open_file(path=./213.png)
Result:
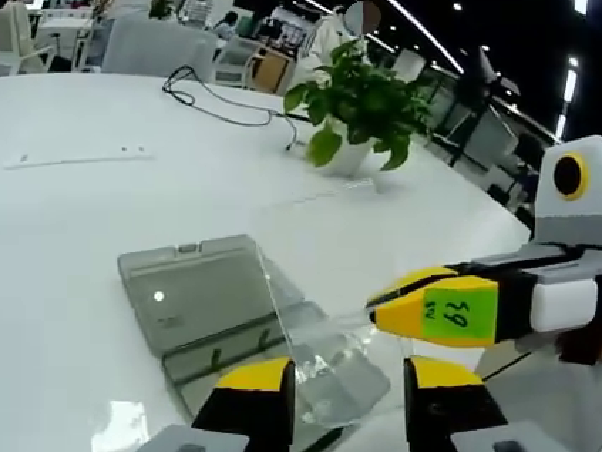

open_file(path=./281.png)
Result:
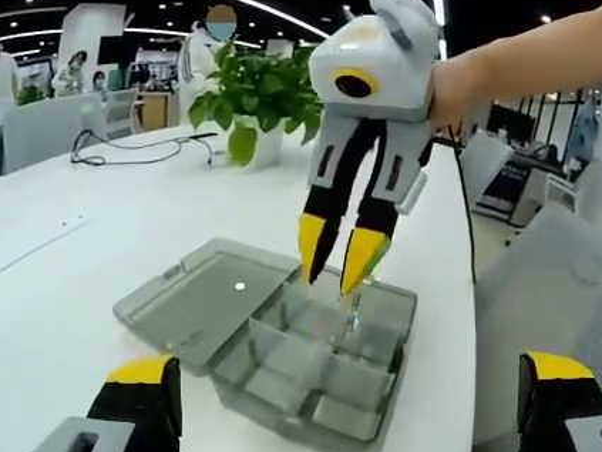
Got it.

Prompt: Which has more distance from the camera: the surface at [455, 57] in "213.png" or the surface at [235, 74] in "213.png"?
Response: The surface at [455, 57] in "213.png".

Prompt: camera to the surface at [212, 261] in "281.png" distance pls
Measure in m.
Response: About 0.323 m.

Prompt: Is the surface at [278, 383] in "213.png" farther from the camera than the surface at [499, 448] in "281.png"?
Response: No.

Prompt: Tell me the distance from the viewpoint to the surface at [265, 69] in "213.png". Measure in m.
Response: About 4.239 m.

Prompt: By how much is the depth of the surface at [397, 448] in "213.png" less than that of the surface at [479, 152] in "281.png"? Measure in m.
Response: 0.966 m.

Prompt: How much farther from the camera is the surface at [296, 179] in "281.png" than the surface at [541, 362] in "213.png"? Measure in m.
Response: 0.437 m.

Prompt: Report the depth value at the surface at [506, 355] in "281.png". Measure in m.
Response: About 0.225 m.

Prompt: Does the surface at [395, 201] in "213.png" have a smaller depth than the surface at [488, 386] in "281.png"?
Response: No.

